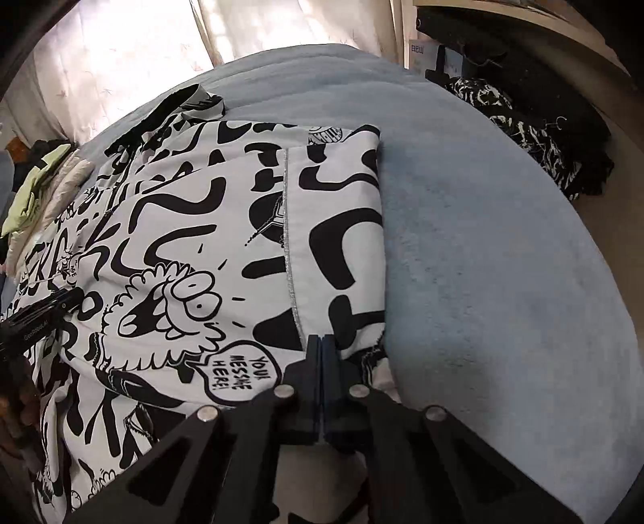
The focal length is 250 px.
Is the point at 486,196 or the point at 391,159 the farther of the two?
the point at 391,159

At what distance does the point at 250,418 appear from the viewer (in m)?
0.062

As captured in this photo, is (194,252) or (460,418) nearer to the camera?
(460,418)

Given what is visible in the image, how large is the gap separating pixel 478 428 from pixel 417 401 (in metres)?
0.039

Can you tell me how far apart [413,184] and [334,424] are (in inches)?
7.03

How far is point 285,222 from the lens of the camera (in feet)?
0.534

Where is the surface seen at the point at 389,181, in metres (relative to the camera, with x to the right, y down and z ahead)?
(0.053, -0.076, 0.182)

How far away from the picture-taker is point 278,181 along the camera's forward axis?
187 millimetres

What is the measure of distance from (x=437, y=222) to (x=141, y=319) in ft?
0.729

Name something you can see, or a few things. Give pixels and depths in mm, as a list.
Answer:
- blue bed (483, 241): 145 mm
- jacket (193, 225): 176 mm

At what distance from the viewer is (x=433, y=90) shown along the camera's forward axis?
30.0 centimetres

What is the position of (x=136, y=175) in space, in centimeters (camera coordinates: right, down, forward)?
(-26.0, -14.2, 25.0)

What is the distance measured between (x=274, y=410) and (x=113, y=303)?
181mm

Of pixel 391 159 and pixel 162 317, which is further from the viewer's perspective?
pixel 391 159

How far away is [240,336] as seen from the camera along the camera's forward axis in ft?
0.419

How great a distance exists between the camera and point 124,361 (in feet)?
0.388

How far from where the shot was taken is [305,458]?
0.288 ft

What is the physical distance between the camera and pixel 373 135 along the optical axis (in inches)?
7.31
